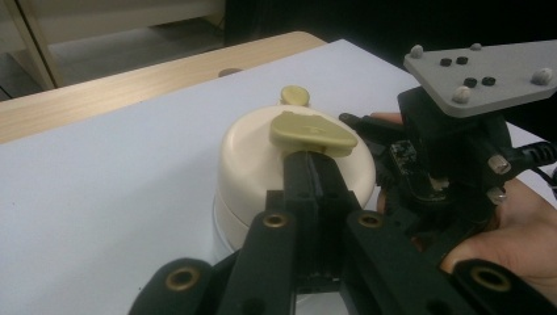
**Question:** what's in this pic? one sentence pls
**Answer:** A black gripper is at the olive-green handle on top of a rounded cream-coloured object, with a hand holding a black device on the right.

**Question:** From where this photo was taken, how far away is point (481, 156)? Give it in cm.
**Answer:** 10.5 centimetres.

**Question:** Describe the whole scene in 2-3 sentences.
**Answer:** A rounded cream object with olive-green parts sits on a white surface, with black gripper jaws reaching over it from the bottom of the frame. On the right, a hand holds a black mechanism topped by a grey plate with small round silvery markers. Light wood and a dark area are visible behind.

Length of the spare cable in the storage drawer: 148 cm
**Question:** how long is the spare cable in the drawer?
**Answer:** The spare cable in the storage drawer is 148 cm long.

**Question:** distance between point (411, 232) and point (103, 267)? Give it in cm.
**Answer:** 19.7 centimetres.

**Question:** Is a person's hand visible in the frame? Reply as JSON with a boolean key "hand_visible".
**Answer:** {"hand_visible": true}

**Question:** Is the small olive knob at pixel (294, 96) or is point (16, 139) the farther one from the camera?
**Answer:** Point (16, 139).

**Question:** How far do you reckon the flat olive handle at pixel (313, 131) is from the small olive knob at pixel (294, 96)? Give it in cm.
**Answer:** 8.4 centimetres.

